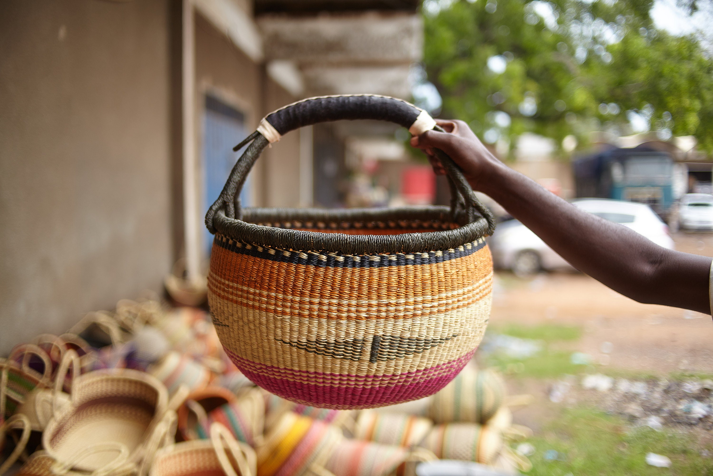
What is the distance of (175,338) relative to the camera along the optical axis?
2814 millimetres

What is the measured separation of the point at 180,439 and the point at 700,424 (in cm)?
184

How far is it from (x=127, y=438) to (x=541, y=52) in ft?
16.4

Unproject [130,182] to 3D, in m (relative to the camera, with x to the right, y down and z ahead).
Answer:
(-1.74, -0.43, 3.50)

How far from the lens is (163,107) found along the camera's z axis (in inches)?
158

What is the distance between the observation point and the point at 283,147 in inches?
338

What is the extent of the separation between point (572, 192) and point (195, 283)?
10.9ft

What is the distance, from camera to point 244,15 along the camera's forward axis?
562cm

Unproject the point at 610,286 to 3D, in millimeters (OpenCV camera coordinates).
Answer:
(490, 94, 876)

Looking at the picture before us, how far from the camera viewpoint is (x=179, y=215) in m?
4.26

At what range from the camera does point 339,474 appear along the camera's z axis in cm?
166

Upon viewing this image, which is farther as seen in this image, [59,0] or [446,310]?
[59,0]

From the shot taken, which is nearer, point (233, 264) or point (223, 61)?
point (233, 264)

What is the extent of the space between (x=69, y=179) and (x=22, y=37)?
2.61 feet

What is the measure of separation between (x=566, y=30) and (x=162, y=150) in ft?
10.8

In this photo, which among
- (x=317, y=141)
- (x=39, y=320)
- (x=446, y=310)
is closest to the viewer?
(x=446, y=310)

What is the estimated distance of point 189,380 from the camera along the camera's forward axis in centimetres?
222

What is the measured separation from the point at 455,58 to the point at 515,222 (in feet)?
10.2

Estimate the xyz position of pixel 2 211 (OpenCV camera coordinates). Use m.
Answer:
(-1.74, -0.13, 2.24)

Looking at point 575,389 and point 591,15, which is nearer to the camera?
point 591,15

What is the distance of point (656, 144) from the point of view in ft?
4.46

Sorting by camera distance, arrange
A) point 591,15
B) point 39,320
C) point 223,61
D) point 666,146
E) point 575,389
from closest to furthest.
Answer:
point 666,146 → point 591,15 → point 575,389 → point 39,320 → point 223,61

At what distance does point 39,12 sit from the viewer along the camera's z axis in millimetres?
2467
